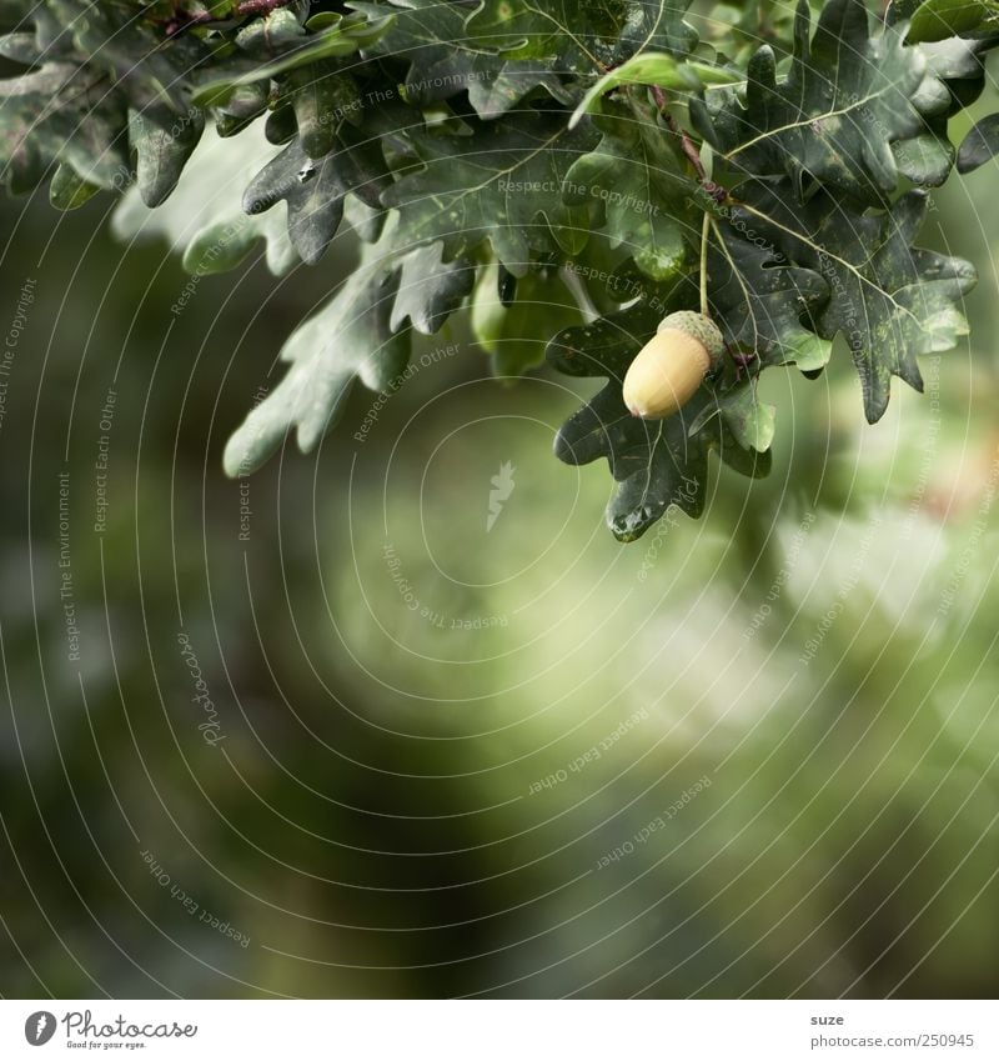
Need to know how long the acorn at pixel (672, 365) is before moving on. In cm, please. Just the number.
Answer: 2.5
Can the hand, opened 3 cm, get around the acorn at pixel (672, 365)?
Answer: Yep.
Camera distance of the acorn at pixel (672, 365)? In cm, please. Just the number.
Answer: 34.7
